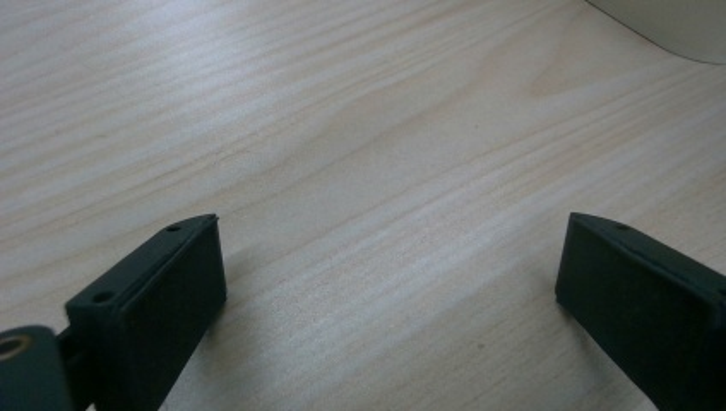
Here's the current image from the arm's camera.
Q1. Depth of the tub at x=677, y=26 from the viewer?
A1. 154 millimetres

Q2. distance camera pixel x=180, y=257
A2. 74 millimetres

Q3. Looking at this photo, is pixel x=358, y=48 farther from the camera than pixel x=562, y=221?
A3. Yes

